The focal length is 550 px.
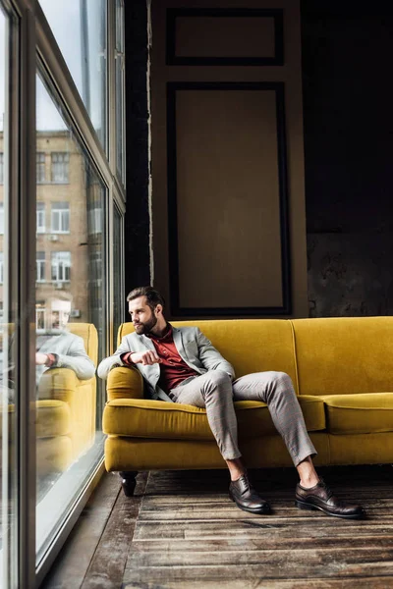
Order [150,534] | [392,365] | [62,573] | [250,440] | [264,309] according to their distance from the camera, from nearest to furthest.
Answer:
[62,573]
[150,534]
[250,440]
[392,365]
[264,309]

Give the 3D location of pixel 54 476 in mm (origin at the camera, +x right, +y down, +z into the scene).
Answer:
(-542, 696, 2102)

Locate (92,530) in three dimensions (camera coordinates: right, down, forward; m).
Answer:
(-0.40, 0.91, 2.12)

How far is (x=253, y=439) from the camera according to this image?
2641 millimetres

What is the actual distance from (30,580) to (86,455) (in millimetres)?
1251

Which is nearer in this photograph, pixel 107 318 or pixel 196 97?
pixel 107 318

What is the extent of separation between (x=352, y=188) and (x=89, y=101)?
3347 mm

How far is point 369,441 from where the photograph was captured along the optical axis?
2.70 m

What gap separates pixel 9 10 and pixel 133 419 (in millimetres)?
1724

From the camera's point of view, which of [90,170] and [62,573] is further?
[90,170]

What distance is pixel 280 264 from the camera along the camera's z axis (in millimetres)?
4625

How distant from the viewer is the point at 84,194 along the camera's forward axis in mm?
2777

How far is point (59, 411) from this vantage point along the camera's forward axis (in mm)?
2148

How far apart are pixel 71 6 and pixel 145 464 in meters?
2.07

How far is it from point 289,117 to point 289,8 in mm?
955

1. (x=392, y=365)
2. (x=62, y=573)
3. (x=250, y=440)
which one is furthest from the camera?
(x=392, y=365)

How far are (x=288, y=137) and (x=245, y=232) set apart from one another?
35.4 inches

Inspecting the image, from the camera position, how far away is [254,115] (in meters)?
4.71

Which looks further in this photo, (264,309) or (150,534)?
(264,309)

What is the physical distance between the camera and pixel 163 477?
2.94m

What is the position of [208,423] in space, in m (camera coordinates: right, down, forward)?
(0.06, 0.60, 2.55)

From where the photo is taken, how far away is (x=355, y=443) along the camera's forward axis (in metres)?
2.69

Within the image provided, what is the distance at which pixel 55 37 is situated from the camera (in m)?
2.04
